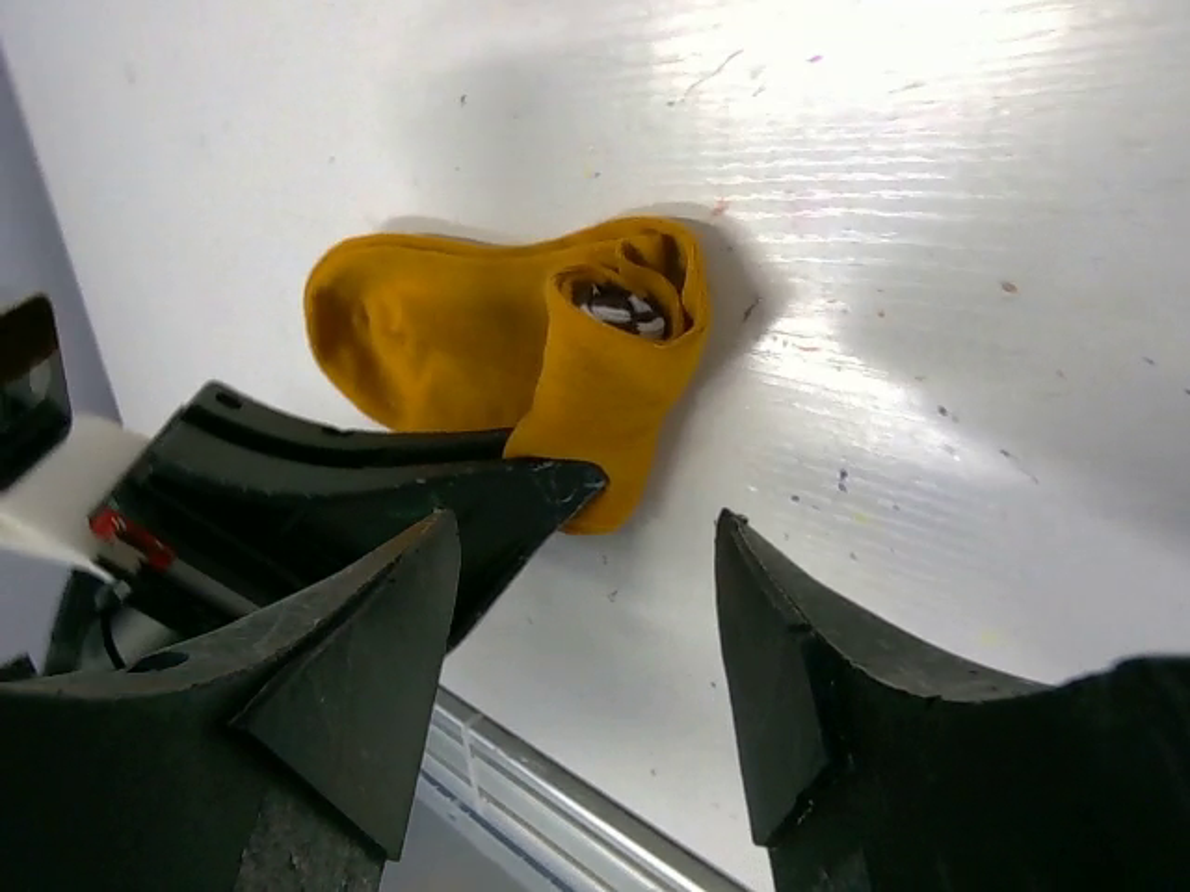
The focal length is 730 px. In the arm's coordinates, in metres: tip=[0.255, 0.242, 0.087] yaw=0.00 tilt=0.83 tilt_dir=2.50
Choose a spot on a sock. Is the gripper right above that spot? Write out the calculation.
Sock: pixel (449, 335)
Where the gripper would land: (781, 422)
Gap right in the image ≈ -0.120 m
Gap up in the image ≈ 0.008 m
Image right, in the arm's axes = (cos(yaw), sin(yaw)) = (cos(0.00), sin(0.00)) = (1.000, 0.000)
Image up, in the arm's axes = (-sin(yaw), cos(yaw)) = (0.000, 1.000)
Move = gap right × image right + gap up × image up = -0.120 × (1.000, 0.000) + 0.008 × (0.000, 1.000) = (-0.120, 0.008) m
New position = tip + move = (0.255, 0.242) + (-0.120, 0.008) = (0.135, 0.250) m
Length of the move = √((-0.120)² + 0.008²) = 0.120 m
Lined up (within 0.02 m)? 0.120 ≥ 0.02, so no
